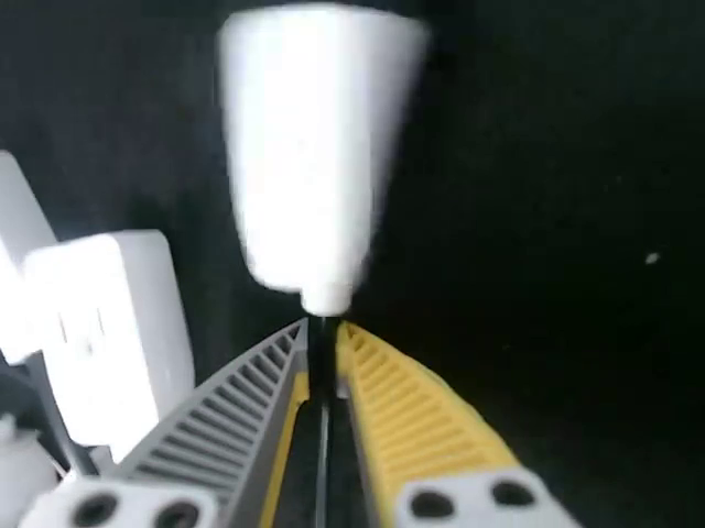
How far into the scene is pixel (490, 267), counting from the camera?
10.0 centimeters
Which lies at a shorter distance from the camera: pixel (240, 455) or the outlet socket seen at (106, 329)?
Pixel (240, 455)
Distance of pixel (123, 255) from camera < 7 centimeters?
No
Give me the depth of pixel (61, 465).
14.1 centimeters
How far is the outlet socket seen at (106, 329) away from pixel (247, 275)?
3.2 centimeters
